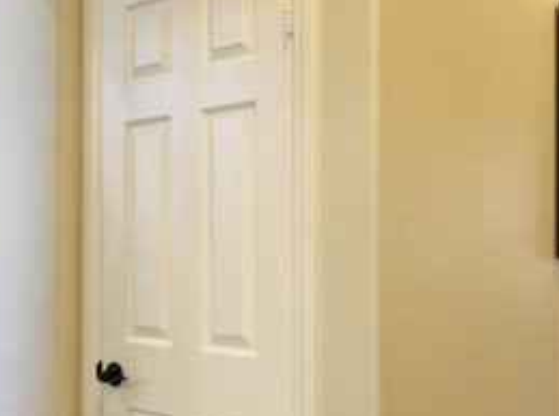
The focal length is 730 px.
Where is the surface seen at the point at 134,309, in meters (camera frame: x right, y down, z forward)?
(-0.37, 0.27, 1.92)

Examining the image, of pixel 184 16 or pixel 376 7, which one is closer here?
pixel 376 7

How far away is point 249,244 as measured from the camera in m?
1.65

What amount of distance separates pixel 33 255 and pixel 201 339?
64cm

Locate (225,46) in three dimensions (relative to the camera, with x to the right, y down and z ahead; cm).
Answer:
(-12, -37, 172)

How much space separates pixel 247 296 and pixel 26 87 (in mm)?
968

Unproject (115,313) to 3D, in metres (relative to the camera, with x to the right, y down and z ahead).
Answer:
(-0.43, 0.28, 1.98)

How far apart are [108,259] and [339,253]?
783 mm

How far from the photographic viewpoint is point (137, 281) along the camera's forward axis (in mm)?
1924

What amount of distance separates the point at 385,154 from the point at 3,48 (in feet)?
4.32

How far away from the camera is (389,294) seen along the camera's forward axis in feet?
4.76

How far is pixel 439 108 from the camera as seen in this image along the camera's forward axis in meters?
1.65

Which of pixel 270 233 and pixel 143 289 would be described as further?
pixel 143 289

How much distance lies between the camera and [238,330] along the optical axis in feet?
5.48

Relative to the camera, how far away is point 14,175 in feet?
7.17

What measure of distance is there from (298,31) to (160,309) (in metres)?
0.77

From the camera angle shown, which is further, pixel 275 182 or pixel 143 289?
pixel 143 289

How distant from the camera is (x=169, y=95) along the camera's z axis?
73.0 inches

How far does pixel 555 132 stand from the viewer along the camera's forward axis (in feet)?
7.36

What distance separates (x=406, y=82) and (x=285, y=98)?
0.85 ft

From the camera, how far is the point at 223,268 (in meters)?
1.70
